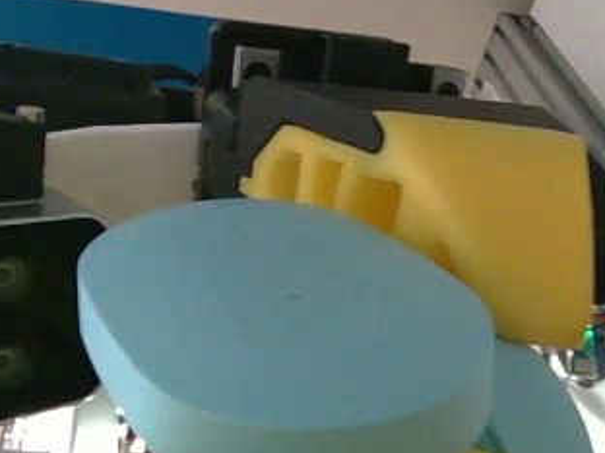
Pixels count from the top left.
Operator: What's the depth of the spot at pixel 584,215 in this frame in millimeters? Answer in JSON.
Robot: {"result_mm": 107}
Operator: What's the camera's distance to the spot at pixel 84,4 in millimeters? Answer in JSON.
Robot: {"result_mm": 684}
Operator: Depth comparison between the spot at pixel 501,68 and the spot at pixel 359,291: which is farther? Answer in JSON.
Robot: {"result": "spot at pixel 501,68"}
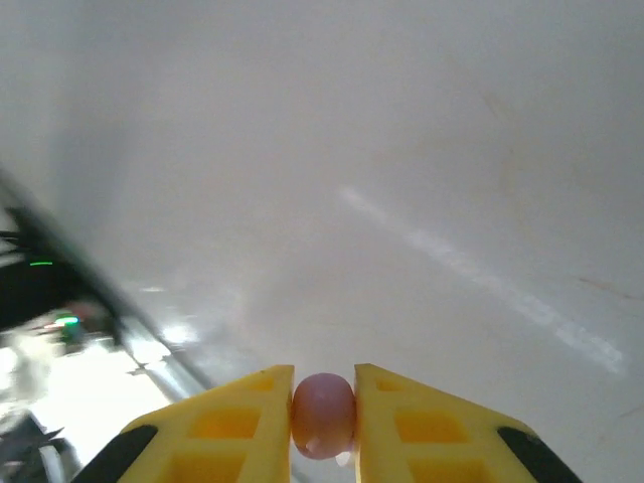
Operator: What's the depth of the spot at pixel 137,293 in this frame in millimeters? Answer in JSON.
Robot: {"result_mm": 325}
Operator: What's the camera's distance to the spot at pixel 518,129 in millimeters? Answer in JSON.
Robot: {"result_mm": 120}
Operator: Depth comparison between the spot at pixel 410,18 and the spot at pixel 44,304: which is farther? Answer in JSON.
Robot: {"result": "spot at pixel 44,304"}
